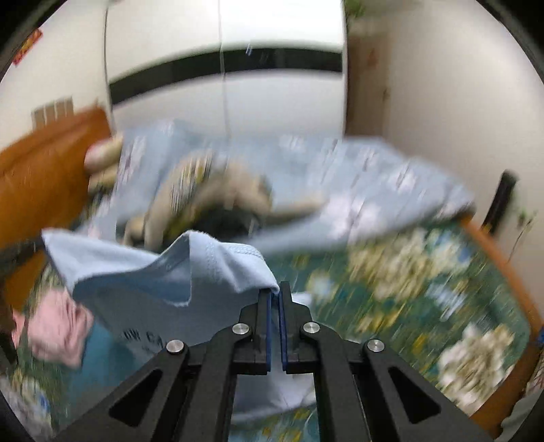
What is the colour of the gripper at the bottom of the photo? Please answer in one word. Black
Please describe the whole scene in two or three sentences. A dark gripper is holding a piece of light blue fabric in the foreground. Behind it is a bed with a wooden frame, covered partly by a green floral sheet and partly by rumpled pale blue bedding. Pale walls and panels stand in the background, and a pink item is visible at the left.
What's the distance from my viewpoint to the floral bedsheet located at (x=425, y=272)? 0.498 m.
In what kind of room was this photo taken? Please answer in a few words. A bedroom
